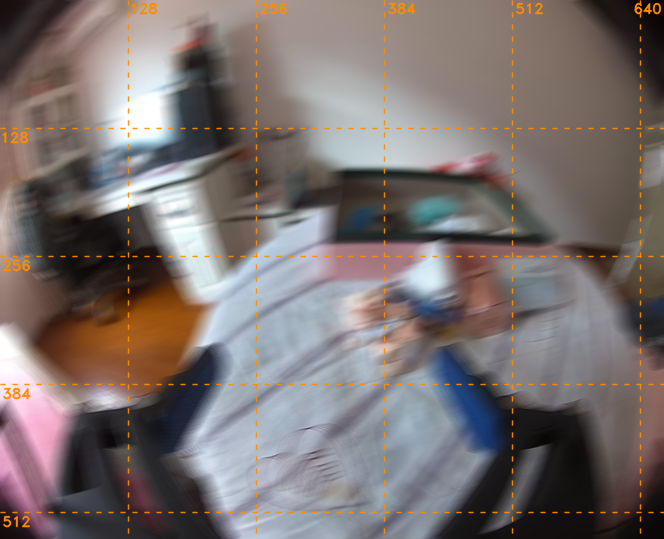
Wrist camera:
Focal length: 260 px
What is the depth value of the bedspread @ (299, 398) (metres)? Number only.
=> 0.170
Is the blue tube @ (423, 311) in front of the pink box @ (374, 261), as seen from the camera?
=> yes
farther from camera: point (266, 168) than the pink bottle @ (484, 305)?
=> yes
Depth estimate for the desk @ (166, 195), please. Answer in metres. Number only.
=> 0.890
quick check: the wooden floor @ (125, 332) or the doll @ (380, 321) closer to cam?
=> doll
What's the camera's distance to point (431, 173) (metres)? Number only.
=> 0.412
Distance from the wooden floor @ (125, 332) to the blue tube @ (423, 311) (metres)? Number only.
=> 1.596
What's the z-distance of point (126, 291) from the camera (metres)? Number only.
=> 1.422
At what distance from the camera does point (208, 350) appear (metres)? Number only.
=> 0.095
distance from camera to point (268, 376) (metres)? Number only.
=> 0.187
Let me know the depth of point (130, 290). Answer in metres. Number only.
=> 1.432
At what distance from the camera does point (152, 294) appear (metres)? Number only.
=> 1.380
